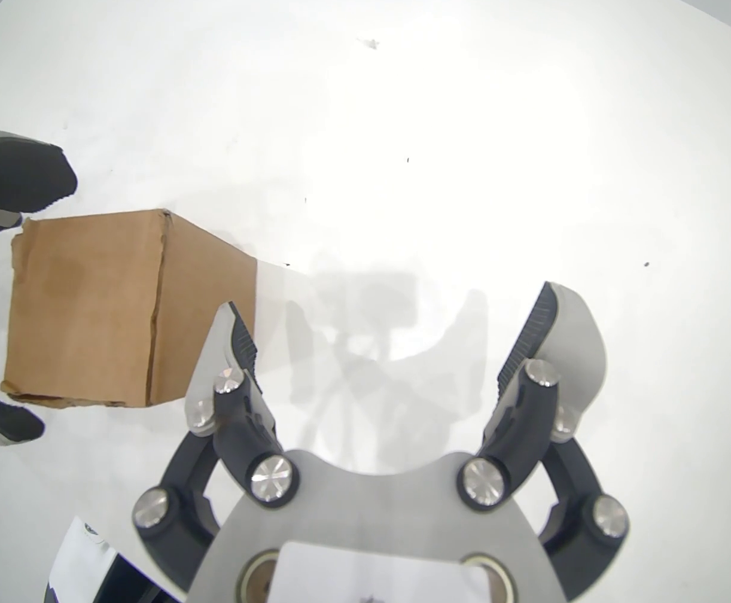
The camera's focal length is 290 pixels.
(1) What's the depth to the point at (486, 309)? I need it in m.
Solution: 0.180 m
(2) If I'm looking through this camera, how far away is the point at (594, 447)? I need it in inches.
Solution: 6.5 in
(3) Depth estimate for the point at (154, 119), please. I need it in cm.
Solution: 22.1 cm
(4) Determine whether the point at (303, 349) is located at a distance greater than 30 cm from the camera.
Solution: no
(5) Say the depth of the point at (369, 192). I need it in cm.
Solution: 19.6 cm
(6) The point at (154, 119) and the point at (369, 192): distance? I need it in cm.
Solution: 19.6 cm
